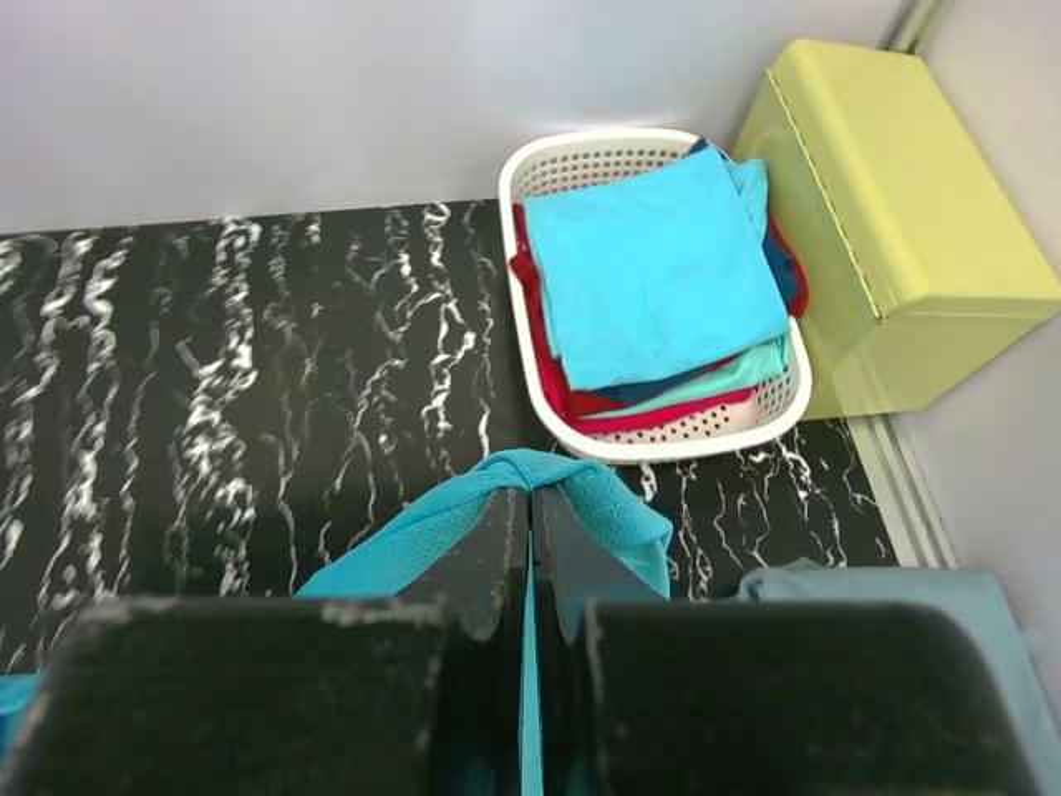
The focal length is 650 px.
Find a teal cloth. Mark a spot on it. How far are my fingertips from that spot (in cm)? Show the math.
Where the fingertips would meet: at (529, 490), depth ≈ 14.9 cm
Teal cloth: at (660, 244), depth ≈ 57.9 cm
Ahead = object depth - fingertip depth = 57.9 - 14.9 = 43.0 cm
Right of the fingertips ≈ 11.2 cm
Down from the fingertips ≈ -16.3 cm
Total distance = √(ahead² + right² + down²) = √(43.0² + 11.2² + (-16.3)²) = 47.3 cm
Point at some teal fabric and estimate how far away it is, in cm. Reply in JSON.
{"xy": [760, 364], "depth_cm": 57.0}
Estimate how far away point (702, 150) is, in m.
0.632
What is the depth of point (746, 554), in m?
0.561
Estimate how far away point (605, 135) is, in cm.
65.6
